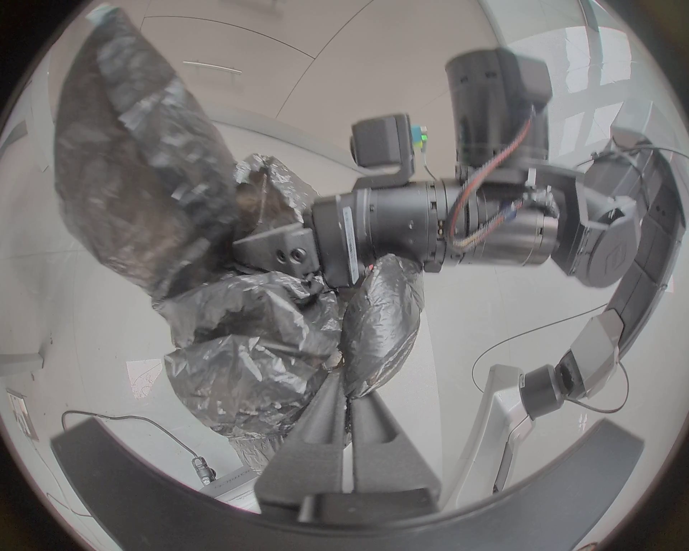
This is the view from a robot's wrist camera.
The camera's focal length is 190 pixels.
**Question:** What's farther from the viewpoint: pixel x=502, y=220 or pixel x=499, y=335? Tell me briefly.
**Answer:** Farther: pixel x=499, y=335

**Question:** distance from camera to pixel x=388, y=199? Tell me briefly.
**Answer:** Somewhere near 101 mm.

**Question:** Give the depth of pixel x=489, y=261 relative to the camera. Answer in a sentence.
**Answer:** It's roughly 97 mm from the lens.

